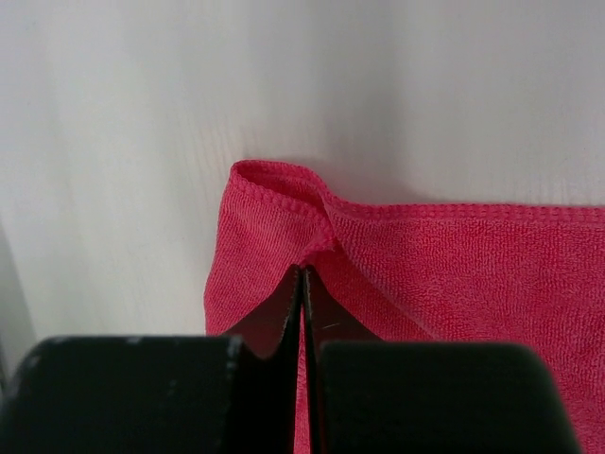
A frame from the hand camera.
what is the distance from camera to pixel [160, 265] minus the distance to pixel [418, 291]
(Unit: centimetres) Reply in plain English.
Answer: Depth-wise, pixel [160, 265] exceeds pixel [418, 291] by 4.8 centimeters.
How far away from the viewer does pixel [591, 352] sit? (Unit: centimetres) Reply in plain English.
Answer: Pixel [591, 352] is at a depth of 14.1 centimeters.
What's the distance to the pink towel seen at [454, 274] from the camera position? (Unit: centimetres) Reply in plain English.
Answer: Seen from the camera, the pink towel seen at [454, 274] lies at a depth of 14.9 centimeters.
